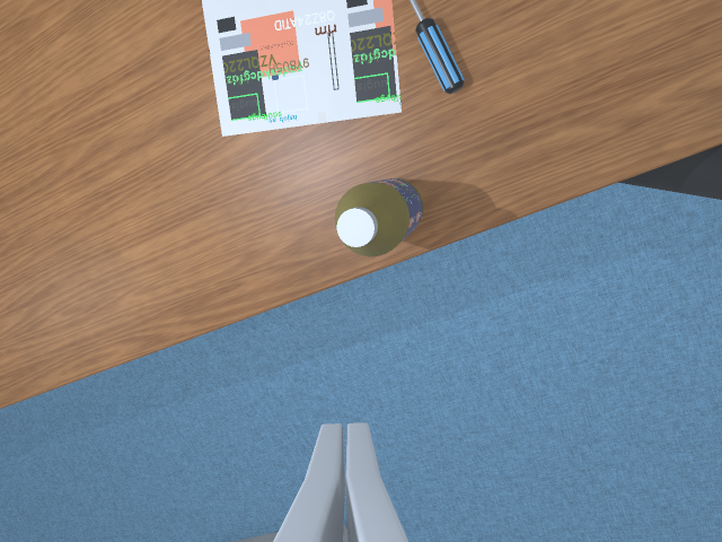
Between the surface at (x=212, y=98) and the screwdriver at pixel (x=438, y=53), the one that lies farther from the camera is the surface at (x=212, y=98).
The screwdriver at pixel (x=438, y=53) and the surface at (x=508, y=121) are 9.7 cm apart.
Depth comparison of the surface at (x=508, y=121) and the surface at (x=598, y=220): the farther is the surface at (x=598, y=220).
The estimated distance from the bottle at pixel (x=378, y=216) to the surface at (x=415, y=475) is 130.7 cm.
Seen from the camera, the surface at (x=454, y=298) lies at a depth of 138.2 cm.
